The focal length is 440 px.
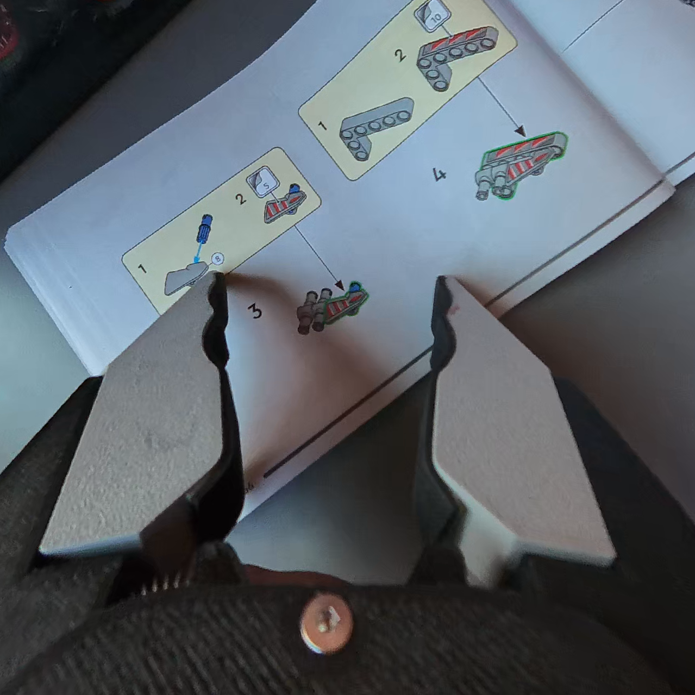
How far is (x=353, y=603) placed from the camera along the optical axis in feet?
0.177

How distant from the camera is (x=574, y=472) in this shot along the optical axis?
75 mm

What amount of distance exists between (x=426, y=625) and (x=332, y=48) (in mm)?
174

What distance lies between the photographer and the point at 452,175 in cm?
15.1

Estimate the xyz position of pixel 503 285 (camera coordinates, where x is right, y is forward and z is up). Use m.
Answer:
(0.054, 0.154, 0.022)

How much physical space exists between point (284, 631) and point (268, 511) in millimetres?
103

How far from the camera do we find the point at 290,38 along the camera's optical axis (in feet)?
0.505

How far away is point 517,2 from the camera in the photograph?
0.158m

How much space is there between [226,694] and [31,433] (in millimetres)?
138

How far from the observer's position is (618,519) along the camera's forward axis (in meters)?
0.068

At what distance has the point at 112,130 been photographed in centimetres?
15.2

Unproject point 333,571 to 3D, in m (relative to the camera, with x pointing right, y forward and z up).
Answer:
(-0.005, 0.149, -0.073)

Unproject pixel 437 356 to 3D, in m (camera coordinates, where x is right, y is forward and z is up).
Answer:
(0.023, 0.113, -0.002)

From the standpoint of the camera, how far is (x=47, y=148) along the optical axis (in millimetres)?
151

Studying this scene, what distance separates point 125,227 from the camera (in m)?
0.149
